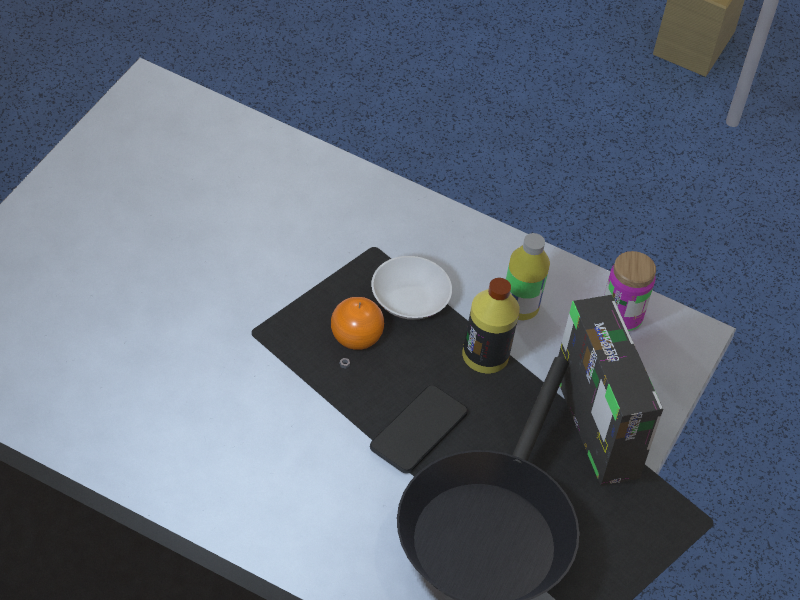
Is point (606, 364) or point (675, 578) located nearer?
point (606, 364)

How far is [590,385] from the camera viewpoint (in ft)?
8.533

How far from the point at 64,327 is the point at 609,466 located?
785mm

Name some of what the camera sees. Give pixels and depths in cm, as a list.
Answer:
- jar (632, 286): 272.4 cm
- phone (418, 429): 264.4 cm

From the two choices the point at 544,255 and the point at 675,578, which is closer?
the point at 544,255

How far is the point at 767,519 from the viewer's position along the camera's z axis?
135.12 inches

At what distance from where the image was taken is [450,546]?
8.311ft

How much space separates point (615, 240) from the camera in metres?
3.828

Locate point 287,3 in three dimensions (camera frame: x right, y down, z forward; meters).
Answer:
(-0.244, -0.643, 4.180)

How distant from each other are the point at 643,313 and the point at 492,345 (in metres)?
0.250

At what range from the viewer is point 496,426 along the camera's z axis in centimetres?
267.1

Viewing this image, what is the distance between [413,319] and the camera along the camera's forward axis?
9.027 feet

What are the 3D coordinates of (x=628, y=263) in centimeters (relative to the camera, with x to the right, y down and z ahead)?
(32.4, -5.2, 273.7)

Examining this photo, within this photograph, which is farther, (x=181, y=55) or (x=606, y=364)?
(x=181, y=55)

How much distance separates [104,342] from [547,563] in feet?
2.272

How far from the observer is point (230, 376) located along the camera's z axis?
2.683m

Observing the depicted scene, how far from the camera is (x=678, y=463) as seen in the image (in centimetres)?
349.2

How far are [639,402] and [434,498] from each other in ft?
0.997
